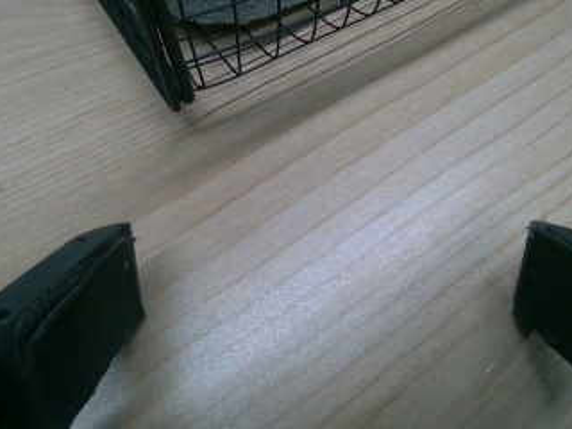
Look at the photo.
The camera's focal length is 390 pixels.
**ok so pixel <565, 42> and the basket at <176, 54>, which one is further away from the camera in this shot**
pixel <565, 42>

